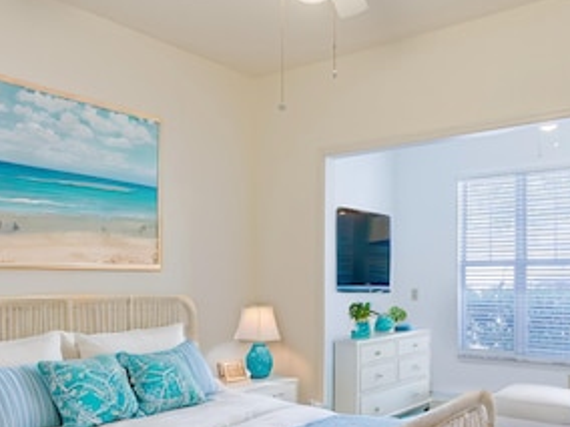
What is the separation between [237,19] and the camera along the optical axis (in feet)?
12.4

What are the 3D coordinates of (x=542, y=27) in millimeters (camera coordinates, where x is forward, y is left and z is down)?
(3369, -1540, -1094)

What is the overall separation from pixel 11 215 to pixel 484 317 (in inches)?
177

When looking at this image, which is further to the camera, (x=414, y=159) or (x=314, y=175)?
(x=414, y=159)

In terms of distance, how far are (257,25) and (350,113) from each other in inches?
35.5

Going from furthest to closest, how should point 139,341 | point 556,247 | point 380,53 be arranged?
point 556,247
point 380,53
point 139,341

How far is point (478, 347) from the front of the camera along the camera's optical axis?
18.8 feet

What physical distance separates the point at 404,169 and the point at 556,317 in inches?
88.8

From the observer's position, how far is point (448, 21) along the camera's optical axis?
3.70 m

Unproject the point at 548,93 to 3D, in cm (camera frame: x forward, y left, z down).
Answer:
(330, -156, -70)

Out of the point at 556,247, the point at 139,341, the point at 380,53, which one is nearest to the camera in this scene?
the point at 139,341

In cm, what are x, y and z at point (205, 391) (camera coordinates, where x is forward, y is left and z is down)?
(318, 44, 102)

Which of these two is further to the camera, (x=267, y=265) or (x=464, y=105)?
(x=267, y=265)

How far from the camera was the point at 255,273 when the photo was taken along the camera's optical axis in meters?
4.72

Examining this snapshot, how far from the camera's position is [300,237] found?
4485 millimetres

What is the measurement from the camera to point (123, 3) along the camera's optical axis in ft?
11.9

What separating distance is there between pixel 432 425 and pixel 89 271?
235 cm

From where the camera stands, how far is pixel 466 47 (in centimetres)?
368

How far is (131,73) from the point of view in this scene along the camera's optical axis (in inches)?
157

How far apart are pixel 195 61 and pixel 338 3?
6.51ft

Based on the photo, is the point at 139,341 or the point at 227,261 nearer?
the point at 139,341

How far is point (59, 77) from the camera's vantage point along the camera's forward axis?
3.60m

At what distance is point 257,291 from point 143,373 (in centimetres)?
185
